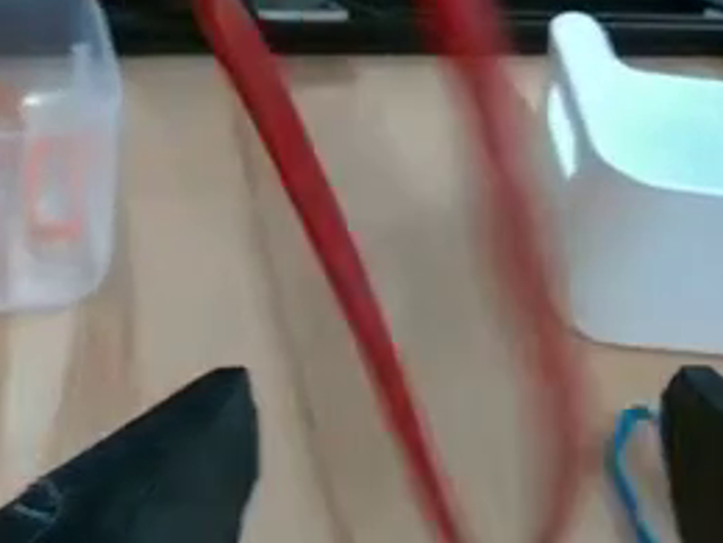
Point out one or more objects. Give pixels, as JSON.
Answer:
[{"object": "red rubber band", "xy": [335, 279]}]

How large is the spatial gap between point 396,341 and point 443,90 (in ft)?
0.667

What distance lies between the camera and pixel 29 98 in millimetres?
440

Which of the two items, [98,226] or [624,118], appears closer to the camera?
[98,226]

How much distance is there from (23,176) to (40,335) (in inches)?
2.45

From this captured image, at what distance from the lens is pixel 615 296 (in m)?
0.340

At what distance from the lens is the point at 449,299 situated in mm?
370

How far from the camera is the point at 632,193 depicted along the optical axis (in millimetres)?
308

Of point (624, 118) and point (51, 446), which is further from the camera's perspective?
point (624, 118)

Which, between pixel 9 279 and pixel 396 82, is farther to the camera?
pixel 396 82

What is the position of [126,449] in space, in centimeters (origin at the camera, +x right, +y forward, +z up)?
(-2.1, 8.1, -1.6)

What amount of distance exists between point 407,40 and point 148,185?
0.197 metres

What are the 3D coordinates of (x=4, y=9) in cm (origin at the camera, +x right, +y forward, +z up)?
(-17.5, 44.7, 12.9)

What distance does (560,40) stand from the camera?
1.247 ft

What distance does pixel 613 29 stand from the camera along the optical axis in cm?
56.3

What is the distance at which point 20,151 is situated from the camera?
29.1 cm

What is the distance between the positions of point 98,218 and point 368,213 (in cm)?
12.9

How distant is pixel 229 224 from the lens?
0.392 m
